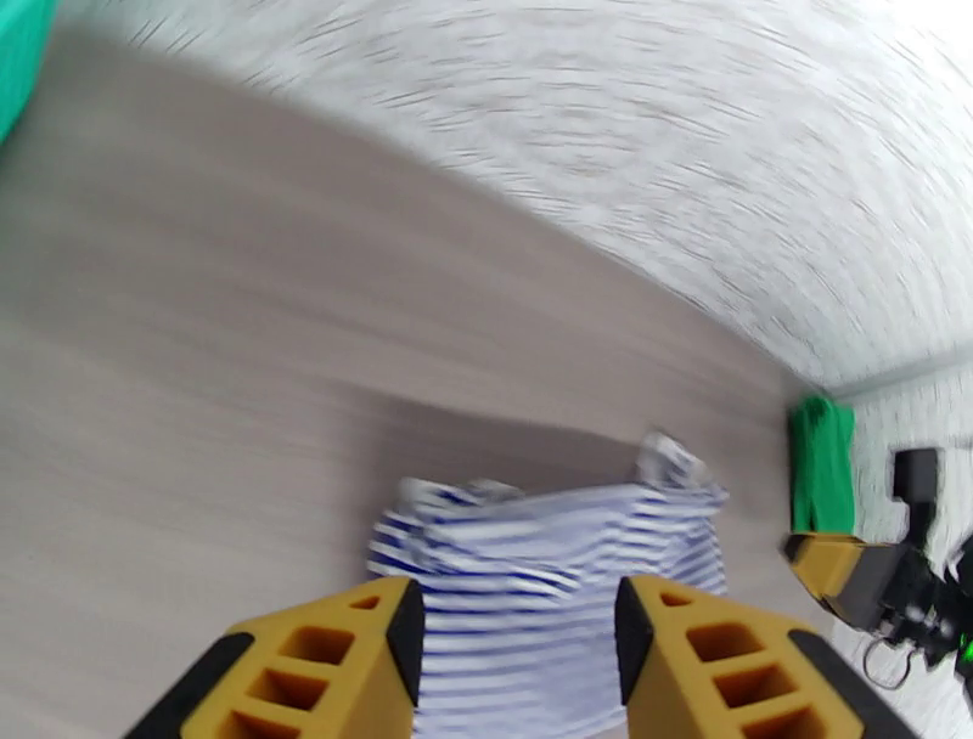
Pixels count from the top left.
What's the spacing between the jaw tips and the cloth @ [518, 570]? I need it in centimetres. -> 17.9 centimetres.
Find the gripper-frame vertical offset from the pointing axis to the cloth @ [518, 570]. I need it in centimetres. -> Down 13.3 centimetres.
